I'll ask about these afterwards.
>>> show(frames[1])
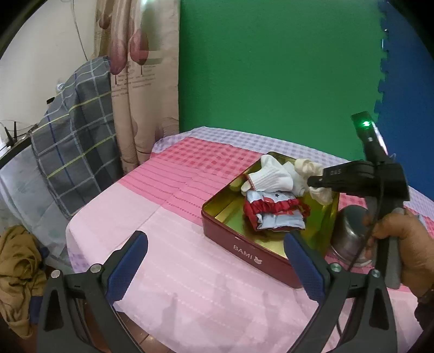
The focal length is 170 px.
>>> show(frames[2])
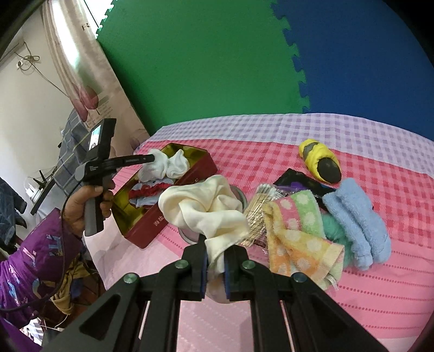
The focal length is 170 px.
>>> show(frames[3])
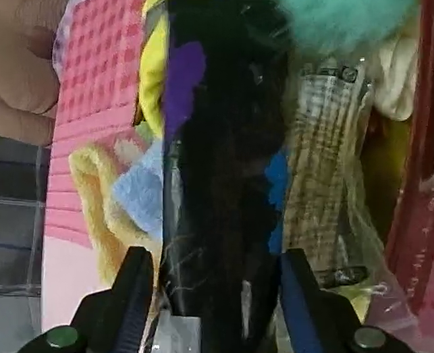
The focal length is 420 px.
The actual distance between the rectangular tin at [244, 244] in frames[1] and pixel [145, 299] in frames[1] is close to 6 inches.
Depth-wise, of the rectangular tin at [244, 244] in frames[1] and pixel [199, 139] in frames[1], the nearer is the rectangular tin at [244, 244] in frames[1].
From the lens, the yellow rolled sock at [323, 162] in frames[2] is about 9 inches away.
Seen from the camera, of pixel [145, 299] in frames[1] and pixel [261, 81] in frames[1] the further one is pixel [261, 81] in frames[1].
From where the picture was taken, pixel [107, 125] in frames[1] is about 25 inches away.
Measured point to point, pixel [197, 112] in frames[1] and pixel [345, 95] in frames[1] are 23 inches apart.
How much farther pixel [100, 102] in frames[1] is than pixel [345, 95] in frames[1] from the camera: 9 inches.
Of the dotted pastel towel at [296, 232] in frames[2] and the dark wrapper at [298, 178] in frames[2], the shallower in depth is the dotted pastel towel.
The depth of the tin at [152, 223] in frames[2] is 11 inches.
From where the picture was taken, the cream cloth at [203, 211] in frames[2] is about 4 inches away.
